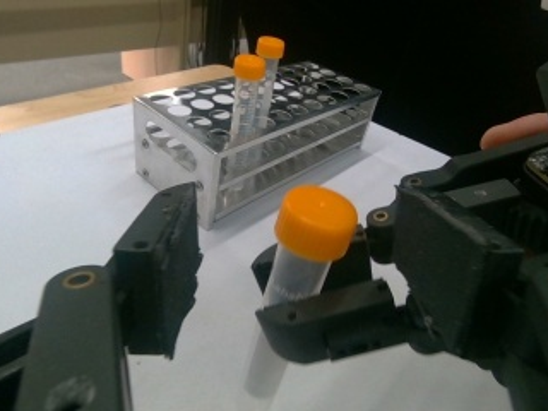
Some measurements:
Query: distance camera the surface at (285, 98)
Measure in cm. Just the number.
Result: 34.5
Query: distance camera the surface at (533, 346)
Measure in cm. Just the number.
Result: 6.4
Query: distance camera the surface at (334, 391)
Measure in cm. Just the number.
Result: 21.2
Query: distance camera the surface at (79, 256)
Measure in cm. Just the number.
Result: 25.4
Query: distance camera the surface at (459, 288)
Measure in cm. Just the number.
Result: 7.3
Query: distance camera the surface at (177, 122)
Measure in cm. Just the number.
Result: 27.5
